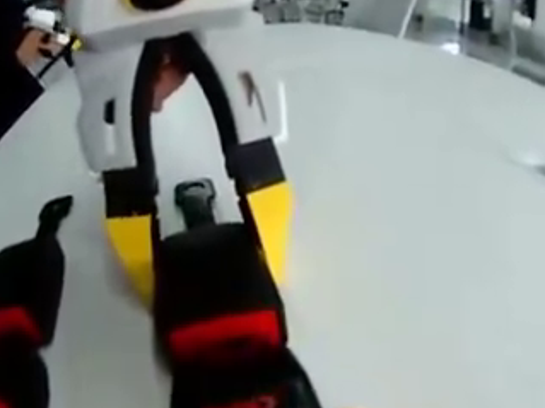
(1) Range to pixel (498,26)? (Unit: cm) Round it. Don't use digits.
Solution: four hundred twenty-nine centimetres
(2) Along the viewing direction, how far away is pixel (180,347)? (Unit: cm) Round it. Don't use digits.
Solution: twelve centimetres
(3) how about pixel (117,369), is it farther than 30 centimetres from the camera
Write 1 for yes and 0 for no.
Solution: 0
